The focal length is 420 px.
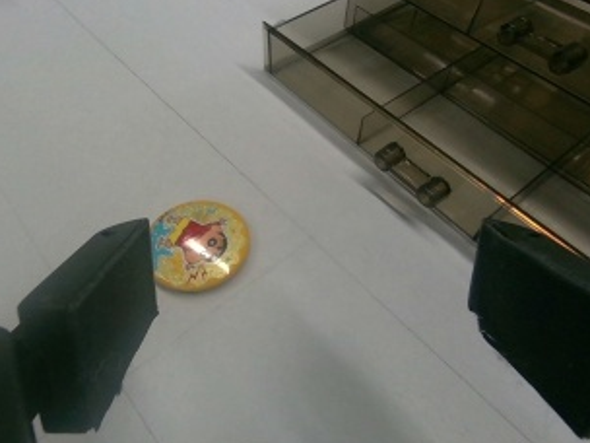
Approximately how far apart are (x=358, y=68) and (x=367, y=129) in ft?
0.215

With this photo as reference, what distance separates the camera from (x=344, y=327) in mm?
160

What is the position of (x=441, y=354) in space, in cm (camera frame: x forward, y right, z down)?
(15.7, 5.3, 4.9)

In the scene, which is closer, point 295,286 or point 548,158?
point 295,286

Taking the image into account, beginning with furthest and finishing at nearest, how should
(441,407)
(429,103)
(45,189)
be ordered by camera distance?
(429,103) → (45,189) → (441,407)

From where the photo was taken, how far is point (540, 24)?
179 mm

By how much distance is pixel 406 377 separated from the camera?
151mm

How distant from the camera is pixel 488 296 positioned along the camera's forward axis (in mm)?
89

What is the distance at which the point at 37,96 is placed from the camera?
0.226 metres

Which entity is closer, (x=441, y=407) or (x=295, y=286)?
(x=441, y=407)

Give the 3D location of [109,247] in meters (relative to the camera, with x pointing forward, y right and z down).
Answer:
(0.077, -0.034, 0.005)

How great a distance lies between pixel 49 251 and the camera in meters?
0.171

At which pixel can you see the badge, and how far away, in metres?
[198,245], 0.169 metres

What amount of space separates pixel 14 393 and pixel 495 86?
225 mm

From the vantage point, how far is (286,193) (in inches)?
7.69

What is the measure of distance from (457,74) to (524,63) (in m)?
0.038

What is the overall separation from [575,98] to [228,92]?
166 millimetres

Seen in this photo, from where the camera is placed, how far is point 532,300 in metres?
0.077
